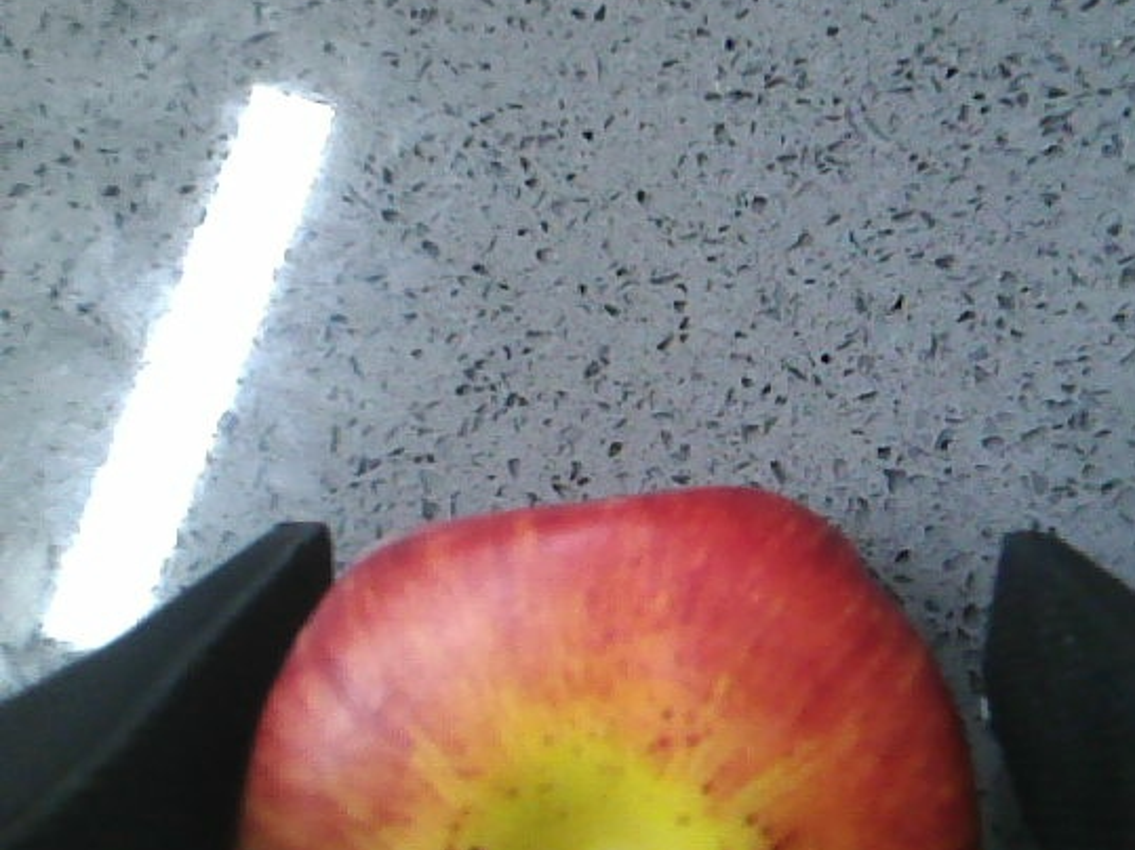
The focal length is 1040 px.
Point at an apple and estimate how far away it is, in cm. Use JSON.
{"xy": [670, 686], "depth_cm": 8.4}
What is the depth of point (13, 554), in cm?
15.3
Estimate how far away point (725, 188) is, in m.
0.163
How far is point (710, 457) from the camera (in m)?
0.155
